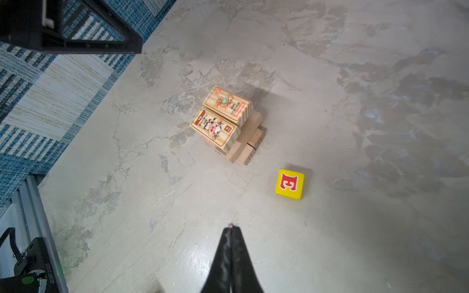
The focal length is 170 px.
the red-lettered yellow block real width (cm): 2.9
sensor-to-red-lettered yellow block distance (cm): 19.4
